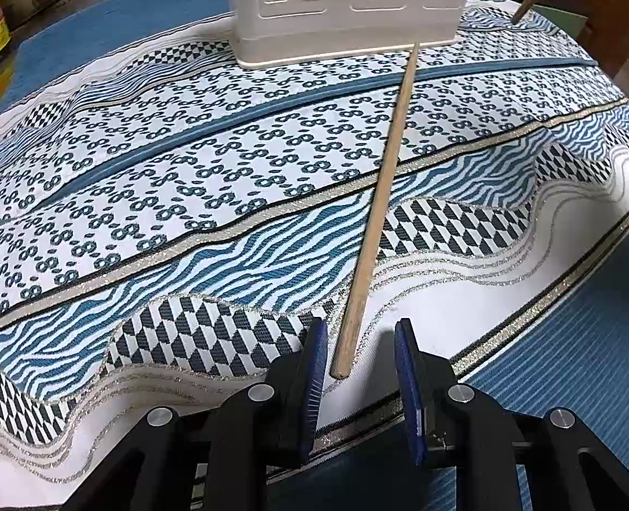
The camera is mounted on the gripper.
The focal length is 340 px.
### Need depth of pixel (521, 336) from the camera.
Somewhere near 132 millimetres.

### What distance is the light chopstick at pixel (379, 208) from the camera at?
157 millimetres, roughly.

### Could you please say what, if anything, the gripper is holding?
The gripper isn't holding anything; its jaws are open on either side of the end of a thin wooden stick.

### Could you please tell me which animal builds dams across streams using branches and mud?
Beavers build dams across streams using branches and mud.

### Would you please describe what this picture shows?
The picture shows an open black gripper with blue pads reaching towards a thin wooden stick on a blue, white and black patterned cloth, with a pale plastic container behind it.

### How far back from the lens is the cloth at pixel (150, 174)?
It's roughly 161 millimetres from the lens.

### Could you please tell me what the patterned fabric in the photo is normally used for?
Fabric like this is normally used to cover and decorate a surface such as a table.

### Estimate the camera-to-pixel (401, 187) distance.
About 165 millimetres.

